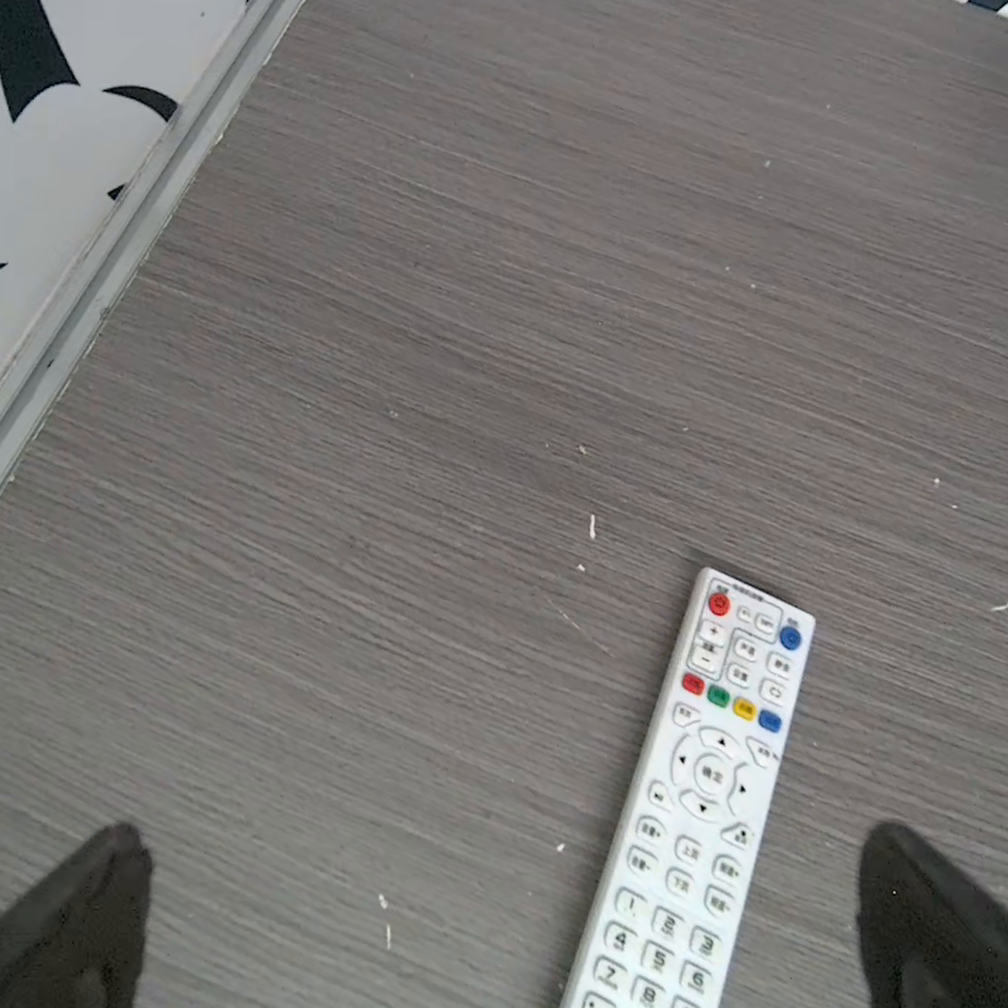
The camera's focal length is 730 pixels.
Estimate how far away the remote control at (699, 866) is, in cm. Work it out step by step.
Actual span ≈ 4.9 cm
Opposite edges: (614, 841), (748, 881)
Span in the image = √((748 − 614)² + (881 − 841)²) = 140 px
Distance = focal length × actual span / span in the image = 730 × 4.9 / 140 = 25.6 cm
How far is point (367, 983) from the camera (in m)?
0.264
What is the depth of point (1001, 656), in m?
0.313
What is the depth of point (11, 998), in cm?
6.9
